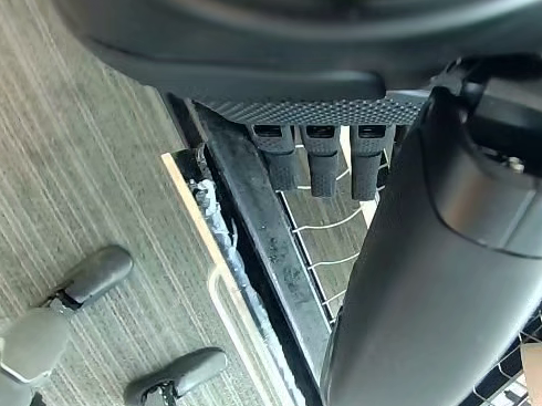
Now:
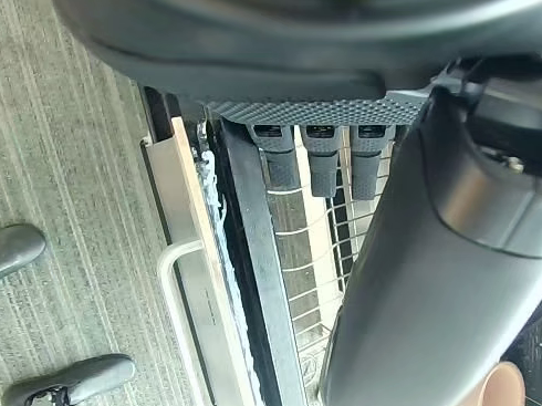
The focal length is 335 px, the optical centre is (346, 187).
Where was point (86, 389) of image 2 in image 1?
[190, 381]
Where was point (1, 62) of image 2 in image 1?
[62, 107]
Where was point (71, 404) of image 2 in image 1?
[179, 395]
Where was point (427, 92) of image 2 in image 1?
on the gripper
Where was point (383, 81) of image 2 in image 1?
on the gripper
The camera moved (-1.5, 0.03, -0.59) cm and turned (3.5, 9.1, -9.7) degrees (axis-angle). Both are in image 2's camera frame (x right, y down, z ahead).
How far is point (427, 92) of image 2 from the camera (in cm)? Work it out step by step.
Match in image 1: it moves with the camera, so can't triangulate
Depth by eye ≈ 6.4 cm
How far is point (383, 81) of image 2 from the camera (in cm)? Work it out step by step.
Match in image 1: it moves with the camera, so can't triangulate
Depth by eye ≈ 6.0 cm
